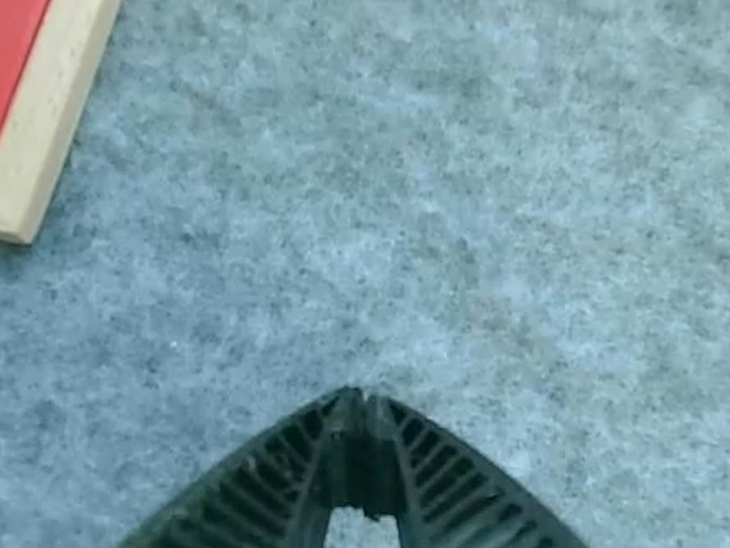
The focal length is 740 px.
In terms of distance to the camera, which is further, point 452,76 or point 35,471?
point 452,76

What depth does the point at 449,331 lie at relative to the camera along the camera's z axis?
0.491 feet

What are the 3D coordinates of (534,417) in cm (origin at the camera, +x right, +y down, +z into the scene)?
(3.4, 2.9, 14.7)

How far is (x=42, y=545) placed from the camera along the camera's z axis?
135 mm

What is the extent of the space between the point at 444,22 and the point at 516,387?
0.270 feet

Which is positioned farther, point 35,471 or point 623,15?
point 623,15

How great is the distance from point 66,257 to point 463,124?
0.085 m

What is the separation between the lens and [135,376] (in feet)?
0.471

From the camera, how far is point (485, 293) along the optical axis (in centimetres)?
15.2

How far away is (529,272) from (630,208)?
0.027 meters

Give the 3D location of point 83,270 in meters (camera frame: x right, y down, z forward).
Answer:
(-0.054, -0.001, 0.148)

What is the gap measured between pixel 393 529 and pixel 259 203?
0.069m

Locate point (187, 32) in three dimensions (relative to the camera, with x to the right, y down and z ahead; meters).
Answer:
(-0.038, -0.052, 0.161)

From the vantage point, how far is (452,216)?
155mm

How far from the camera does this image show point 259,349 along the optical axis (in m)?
0.146

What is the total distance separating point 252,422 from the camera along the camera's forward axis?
14.3 cm

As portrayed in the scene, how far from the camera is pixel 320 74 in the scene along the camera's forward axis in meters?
0.161

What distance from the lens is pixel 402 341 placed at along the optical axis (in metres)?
0.149

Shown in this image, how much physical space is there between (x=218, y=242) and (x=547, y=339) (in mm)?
70
